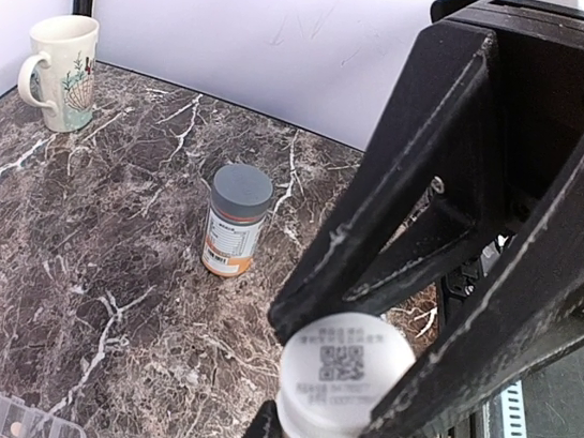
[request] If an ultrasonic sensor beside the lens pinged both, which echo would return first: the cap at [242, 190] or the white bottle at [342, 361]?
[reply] the white bottle
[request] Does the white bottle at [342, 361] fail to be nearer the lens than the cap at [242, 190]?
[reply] no
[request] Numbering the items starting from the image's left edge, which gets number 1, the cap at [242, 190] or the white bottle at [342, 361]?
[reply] the cap
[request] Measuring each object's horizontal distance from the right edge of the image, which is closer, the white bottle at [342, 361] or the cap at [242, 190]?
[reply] the white bottle
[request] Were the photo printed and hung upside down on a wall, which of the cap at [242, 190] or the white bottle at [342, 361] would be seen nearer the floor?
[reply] the cap
